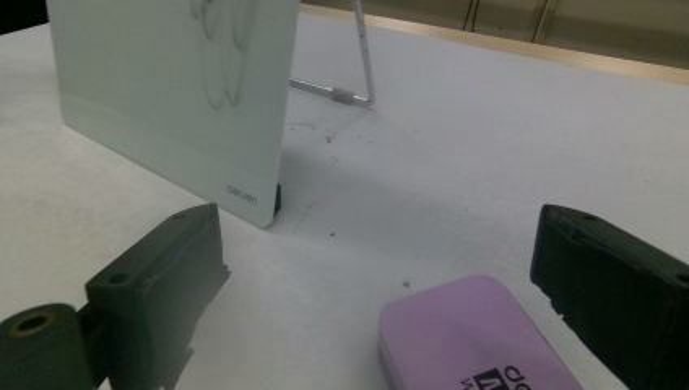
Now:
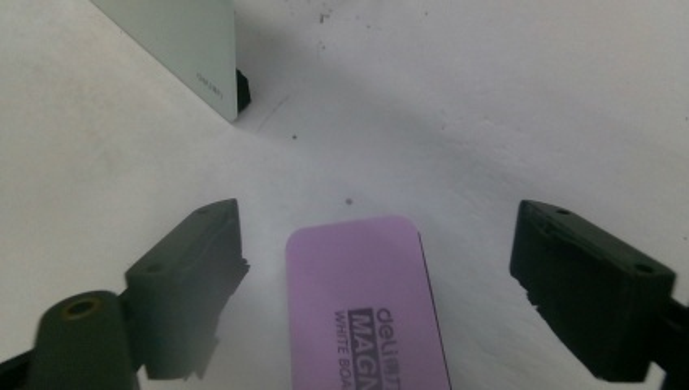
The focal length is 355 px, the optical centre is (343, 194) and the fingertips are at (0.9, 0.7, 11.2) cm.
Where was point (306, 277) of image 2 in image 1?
[413, 349]
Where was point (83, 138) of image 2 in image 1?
[94, 263]
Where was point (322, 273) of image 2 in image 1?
[429, 342]
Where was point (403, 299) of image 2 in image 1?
[524, 353]
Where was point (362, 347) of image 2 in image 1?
out of view
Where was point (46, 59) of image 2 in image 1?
[48, 194]
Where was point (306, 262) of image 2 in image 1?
[408, 333]
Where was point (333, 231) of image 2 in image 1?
[425, 298]
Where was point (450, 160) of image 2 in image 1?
[485, 234]
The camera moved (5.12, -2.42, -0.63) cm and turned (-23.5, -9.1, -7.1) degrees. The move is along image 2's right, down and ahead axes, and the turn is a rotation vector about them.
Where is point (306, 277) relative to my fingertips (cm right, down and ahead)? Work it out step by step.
Same point in image 1: (413, 349)
Lens distortion: small
Corrected for the turn = (413, 349) rotated by (23.5, 9.1, 7.1) degrees = (455, 208)
Disparity in x = 455 - 306 = 149 px
Pixels from centre = 455 - 343 = 112 px
Depth = (focal length * move right - pixels from centre * move ahead) / disparity = (355 * 5.12 - 112 * (-0.63)) / 149 = (1817.6 - (-70.56)) / 149 = 1888.16 / 149 = 12.7 cm
Right of the camera = (x - centre x) * depth / focal length = (306 - 343) * 12.7 / 355 = -1.3 cm
Down from the camera = (y - centre y) * depth / focal length = (277 - 194) * 12.7 / 355 = 3.0 cm
From the fingertips = (right, down, depth) - fingertips = (-1.3, 3.0, 12.7) - (0.9, 0.7, 11.2) = (-2.2, 2.3, 1.5) cm
Between the fingers? no
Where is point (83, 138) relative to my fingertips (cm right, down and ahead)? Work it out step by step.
Same point in image 1: (94, 263)
Lens distortion: small
Corrected for the turn = (94, 263) rotated by (23.5, 9.1, 7.1) degrees = (169, 90)
Disparity in x = 169 - 83 = 86 px
Pixels from centre = 169 - 343 = -174 px
Depth = (focal length * move right - pixels from centre * move ahead) / disparity = (355 * 5.12 - (-174) * (-0.63)) / 86 = (1817.6 - 109.62) / 86 = 1707.98 / 86 = 19.9 cm
Right of the camera ≈ -14.8 cm
Down from the camera ≈ -3.2 cm
From the fingertips = (right, down, depth) - fingertips = (-14.8, -3.2, 19.9) - (0.9, 0.7, 11.2) = (-15.7, -3.9, 8.7) cm
Between the fingers? no
